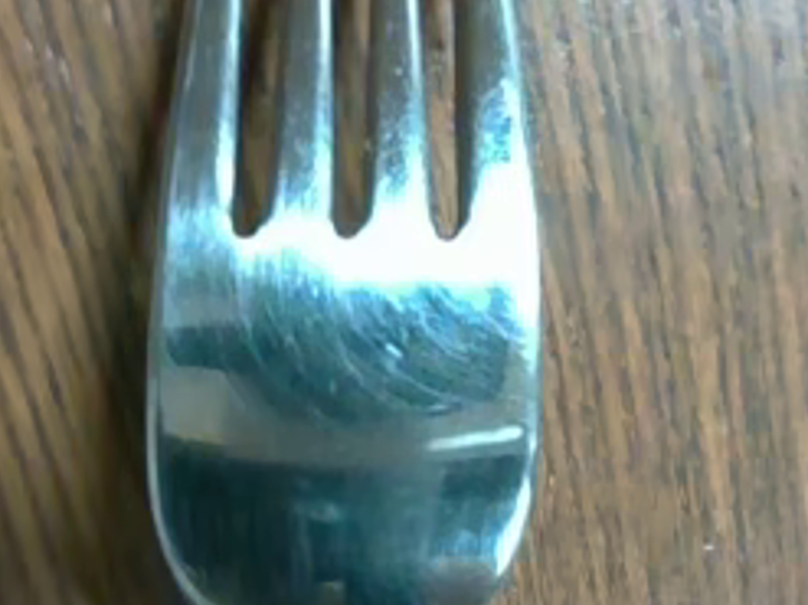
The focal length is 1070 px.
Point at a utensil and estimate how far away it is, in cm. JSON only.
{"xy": [345, 341], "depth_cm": 8.2}
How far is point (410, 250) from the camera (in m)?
0.082
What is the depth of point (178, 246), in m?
0.081
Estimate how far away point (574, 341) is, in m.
0.088
